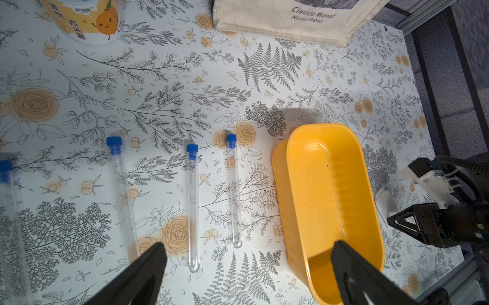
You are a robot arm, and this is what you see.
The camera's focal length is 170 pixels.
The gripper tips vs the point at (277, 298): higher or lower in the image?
Higher
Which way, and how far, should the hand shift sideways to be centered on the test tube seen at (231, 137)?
Left 0.024 m
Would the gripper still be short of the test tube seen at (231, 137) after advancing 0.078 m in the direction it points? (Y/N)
Y
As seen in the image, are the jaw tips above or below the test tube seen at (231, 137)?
Below
